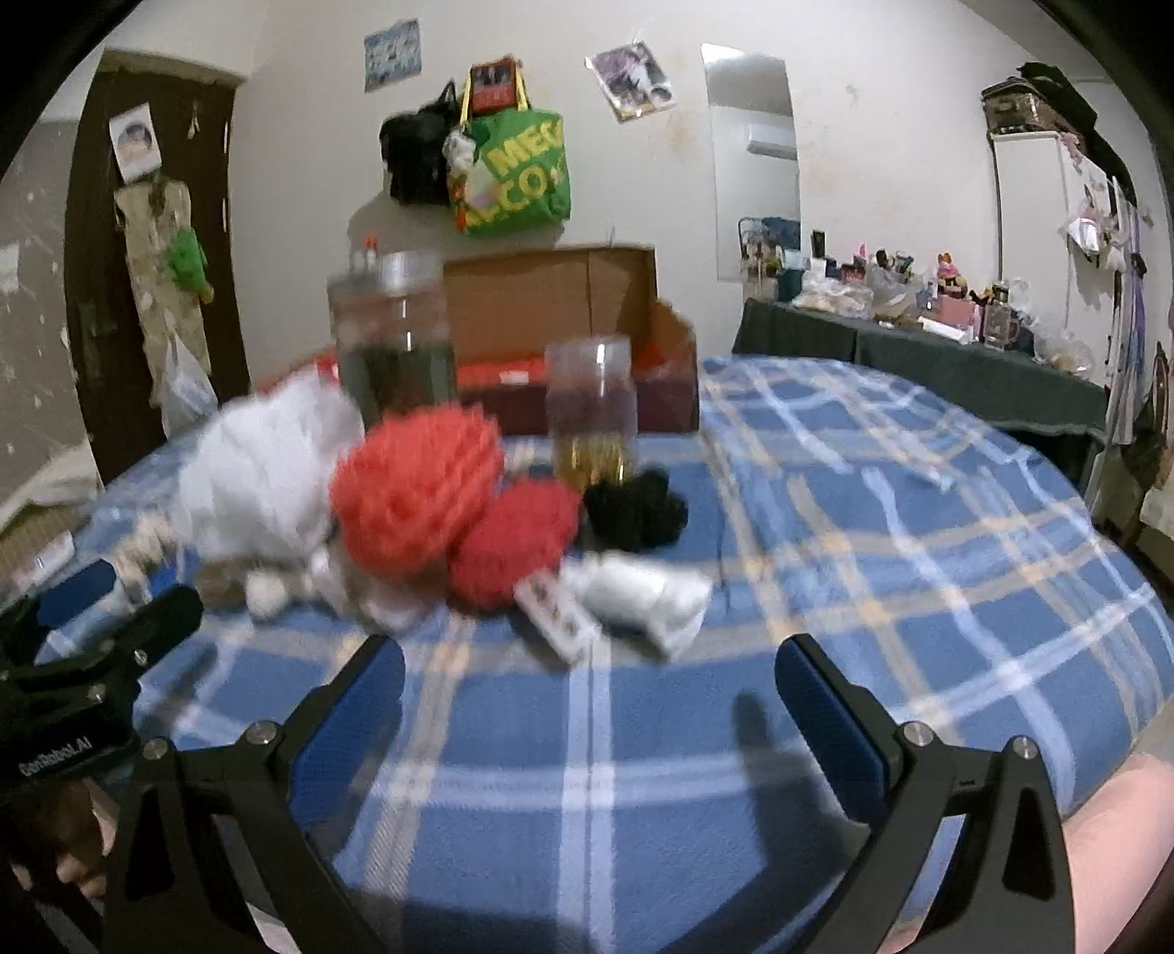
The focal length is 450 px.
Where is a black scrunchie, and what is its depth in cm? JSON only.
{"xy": [640, 507], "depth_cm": 17.8}
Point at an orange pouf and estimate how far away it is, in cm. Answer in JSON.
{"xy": [414, 494], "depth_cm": 13.0}
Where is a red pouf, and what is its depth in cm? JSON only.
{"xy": [514, 541], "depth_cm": 15.5}
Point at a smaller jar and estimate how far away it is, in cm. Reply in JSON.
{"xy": [590, 410], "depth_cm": 19.9}
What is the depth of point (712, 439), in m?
0.277
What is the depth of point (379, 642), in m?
0.099
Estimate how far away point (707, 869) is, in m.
0.074
